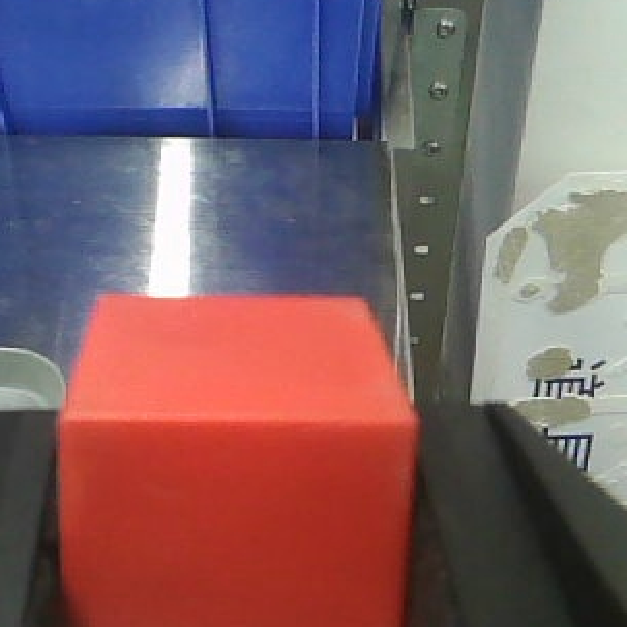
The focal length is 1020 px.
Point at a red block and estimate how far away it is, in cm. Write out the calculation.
Position in the image: (241, 429)
Opposite edges: (61, 502), (411, 509)
Size in pixels = √((411 - 61)² + (509 - 502)²) = 350 px
Real size ≈ 3.3 cm
Distance from the camera = focal length · real size / size in pixels = 1020 · 3.3 / 350 = 9.6 cm
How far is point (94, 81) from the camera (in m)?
0.629
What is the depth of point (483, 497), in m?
0.100
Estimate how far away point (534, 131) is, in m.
0.852
